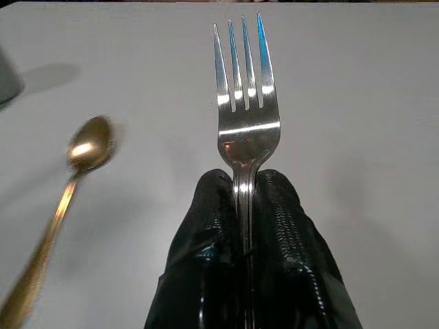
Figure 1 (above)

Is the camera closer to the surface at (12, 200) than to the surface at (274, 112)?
No
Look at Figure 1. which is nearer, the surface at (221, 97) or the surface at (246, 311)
the surface at (246, 311)
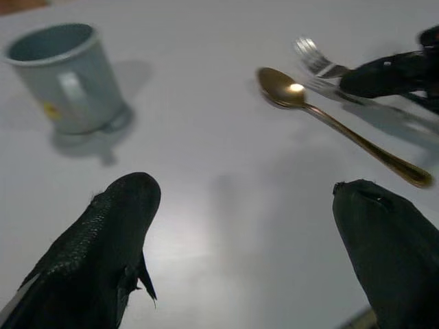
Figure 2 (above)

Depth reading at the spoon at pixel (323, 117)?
It's roughly 0.285 m from the lens.
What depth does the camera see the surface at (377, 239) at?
0.075 m, roughly.
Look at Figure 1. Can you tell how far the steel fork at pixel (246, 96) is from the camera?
I'd say 0.123 m.
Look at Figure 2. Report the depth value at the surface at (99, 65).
It's about 0.260 m away.
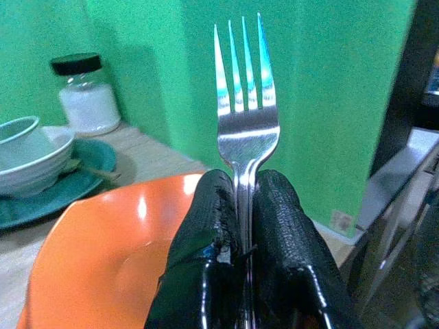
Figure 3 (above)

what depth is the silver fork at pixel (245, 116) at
Roughly 0.117 m.
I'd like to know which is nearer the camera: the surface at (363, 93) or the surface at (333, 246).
That would be the surface at (363, 93).
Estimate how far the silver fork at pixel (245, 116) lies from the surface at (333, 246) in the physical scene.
~0.224 m
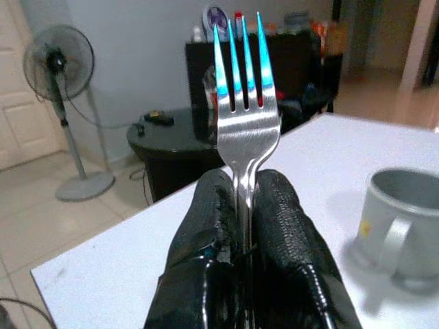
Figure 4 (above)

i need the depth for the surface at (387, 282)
It's 0.274 m away.
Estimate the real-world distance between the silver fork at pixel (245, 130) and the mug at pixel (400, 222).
Looks like 0.212 m.
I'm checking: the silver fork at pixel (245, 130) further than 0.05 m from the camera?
Yes
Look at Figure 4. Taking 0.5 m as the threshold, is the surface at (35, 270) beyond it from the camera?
No
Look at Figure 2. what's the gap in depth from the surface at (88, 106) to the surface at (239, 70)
Depth difference is 0.093 m.
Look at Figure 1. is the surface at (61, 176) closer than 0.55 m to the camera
Yes
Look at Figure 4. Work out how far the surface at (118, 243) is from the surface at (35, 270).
They're about 0.094 m apart.
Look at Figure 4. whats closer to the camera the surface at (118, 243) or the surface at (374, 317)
The closer one is the surface at (374, 317).
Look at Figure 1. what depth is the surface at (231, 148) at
Roughly 0.113 m from the viewpoint.
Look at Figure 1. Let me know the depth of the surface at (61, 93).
About 0.352 m from the camera.
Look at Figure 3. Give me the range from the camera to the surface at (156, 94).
That's 0.472 m.
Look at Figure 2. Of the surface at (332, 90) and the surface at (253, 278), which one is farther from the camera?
It would be the surface at (332, 90).
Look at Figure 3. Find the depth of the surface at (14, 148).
Approximately 0.365 m.
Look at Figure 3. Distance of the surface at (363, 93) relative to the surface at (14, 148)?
roughly 0.409 m
